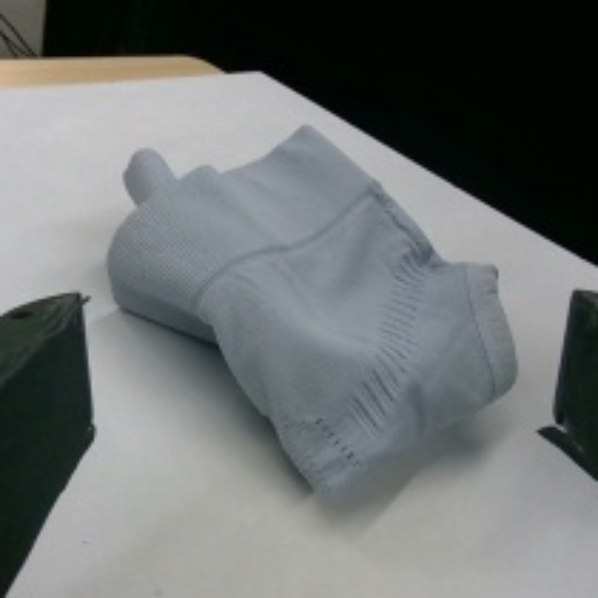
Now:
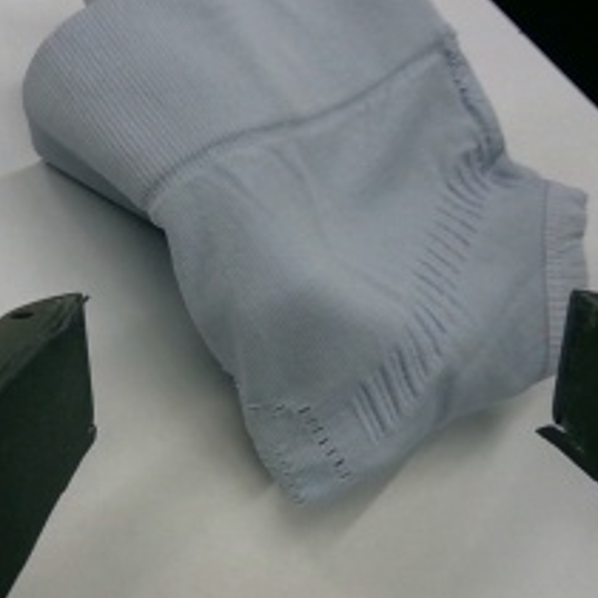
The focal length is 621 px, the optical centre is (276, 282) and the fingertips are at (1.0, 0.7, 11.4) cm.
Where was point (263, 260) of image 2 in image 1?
[274, 324]
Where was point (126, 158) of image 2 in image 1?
[179, 280]
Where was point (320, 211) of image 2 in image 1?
[307, 300]
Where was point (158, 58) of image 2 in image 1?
[191, 222]
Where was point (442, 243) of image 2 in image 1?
[396, 310]
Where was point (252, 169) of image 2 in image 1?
[259, 273]
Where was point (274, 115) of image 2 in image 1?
[268, 244]
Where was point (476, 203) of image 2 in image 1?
[418, 285]
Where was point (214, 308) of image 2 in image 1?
[247, 359]
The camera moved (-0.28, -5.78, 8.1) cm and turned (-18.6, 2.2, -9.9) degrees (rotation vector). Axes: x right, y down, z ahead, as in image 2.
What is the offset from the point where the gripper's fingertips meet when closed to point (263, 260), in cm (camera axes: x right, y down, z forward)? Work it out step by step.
In image 1: (274, 324)
Lens distortion: small
Corrected for the turn = (274, 324) rotated by (18.6, -2.2, 9.9) degrees = (260, 117)
Shift in y = 117 − 260 = -143 px
Pixels from centre = 117 − 282 = -165 px
Depth = (focal length × move down − pixels from centre × move ahead) / shift = (621 × (-5.78) − (-165) × 8.1) / (-143) = (-3589.38 − (-1336.5)) / (-143) = -2252.88 / (-143) = 15.8 cm
Right of the camera = (x − centre x) × depth / focal length = (263 − 276) × 15.8 / 621 = -0.3 cm
Down from the camera = (y − centre y) × depth / focal length = (260 − 282) × 15.8 / 621 = -0.6 cm
From the fingertips = (right, down, depth) − fingertips = (-0.3, -0.6, 15.8) − (1.0, 0.7, 11.4) = (-1.3, -1.3, 4.4) cm
Would closing now pinch that exact spot? no
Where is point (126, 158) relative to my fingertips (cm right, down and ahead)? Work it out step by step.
In image 1: (179, 280)
Lens distortion: small
Corrected for the turn = (179, 280) rotated by (18.6, -2.2, 9.9) degrees = (168, 50)
Shift in y = 50 − 158 = -108 px
Pixels from centre = 50 − 282 = -232 px
Depth = (focal length × move down − pixels from centre × move ahead) / shift = (621 × (-5.78) − (-232) × 8.1) / (-108) = (-3589.38 − (-1879.2)) / (-108) = -1710.18 / (-108) = 15.8 cm
Right of the camera = (x − centre x) × depth / focal length = (126 − 276) × 15.8 / 621 = -3.8 cm
Down from the camera = (y − centre y) × depth / focal length = (158 − 282) × 15.8 / 621 = -3.2 cm
From the fingertips = (right, down, depth) − fingertips = (-3.8, -3.2, 15.8) − (1.0, 0.7, 11.4) = (-4.8, -3.9, 4.4) cm
Would closing now pinch that exact spot? no
